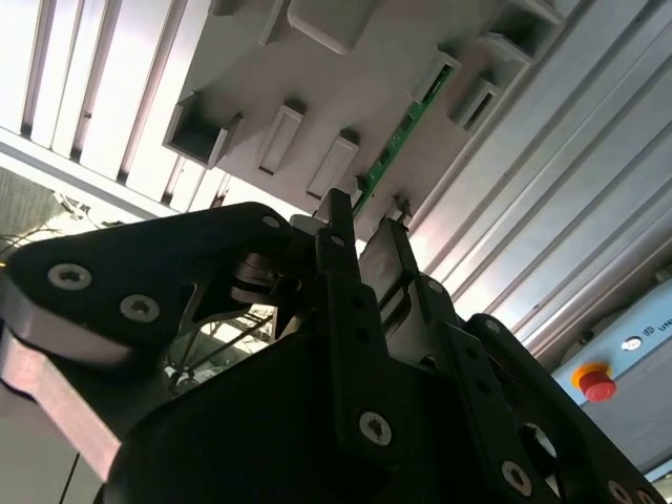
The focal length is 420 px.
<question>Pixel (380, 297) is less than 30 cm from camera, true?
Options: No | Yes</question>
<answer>Yes</answer>
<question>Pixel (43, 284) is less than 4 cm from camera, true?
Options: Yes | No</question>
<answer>No</answer>
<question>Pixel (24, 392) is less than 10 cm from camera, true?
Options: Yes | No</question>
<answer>Yes</answer>
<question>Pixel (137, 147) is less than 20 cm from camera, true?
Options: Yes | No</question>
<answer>No</answer>
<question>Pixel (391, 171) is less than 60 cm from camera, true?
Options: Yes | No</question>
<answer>Yes</answer>
